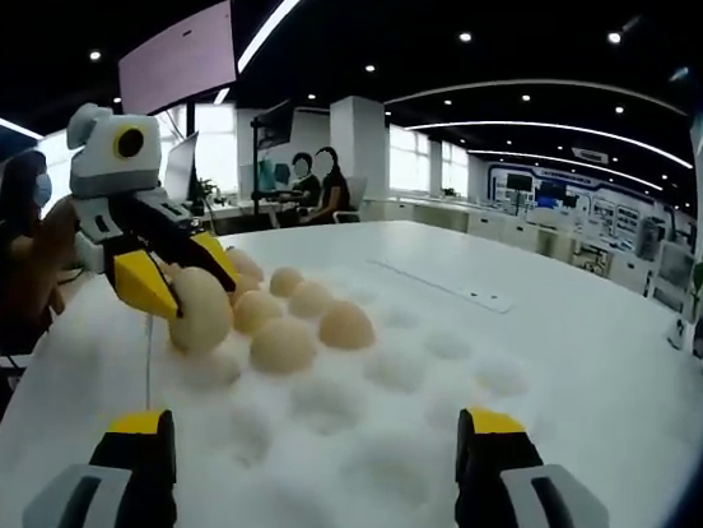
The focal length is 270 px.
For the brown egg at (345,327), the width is 3.9 centimetres.
